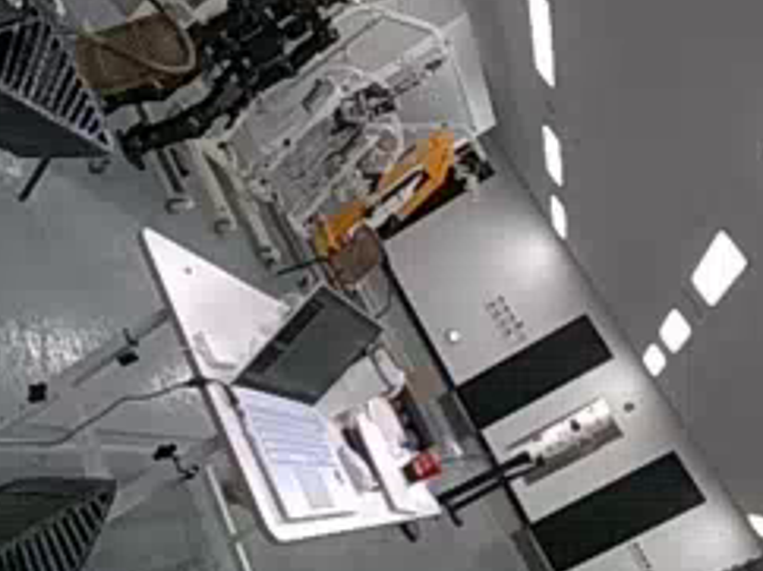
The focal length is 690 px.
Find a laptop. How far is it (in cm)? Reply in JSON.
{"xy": [329, 332], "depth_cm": 128.1}
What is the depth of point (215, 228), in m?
4.098
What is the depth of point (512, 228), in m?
9.166
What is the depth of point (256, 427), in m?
1.132
